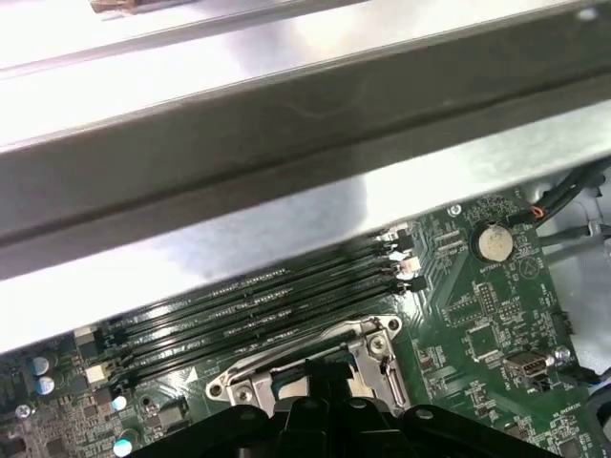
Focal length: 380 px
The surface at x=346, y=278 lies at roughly 19.4 cm from the camera.
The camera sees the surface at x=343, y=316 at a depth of 19.4 cm.
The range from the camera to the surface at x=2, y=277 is 3.7 cm.
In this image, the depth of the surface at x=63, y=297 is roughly 3.8 cm.
